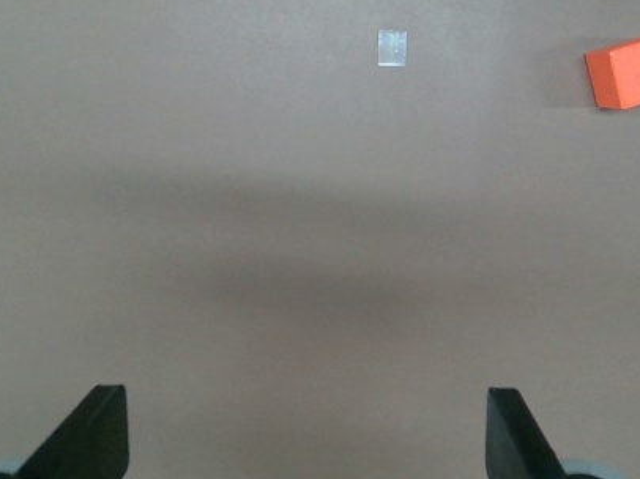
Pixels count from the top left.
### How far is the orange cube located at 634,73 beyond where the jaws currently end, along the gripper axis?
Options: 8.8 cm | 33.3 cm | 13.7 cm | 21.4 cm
33.3 cm

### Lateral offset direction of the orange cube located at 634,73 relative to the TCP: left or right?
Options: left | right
right

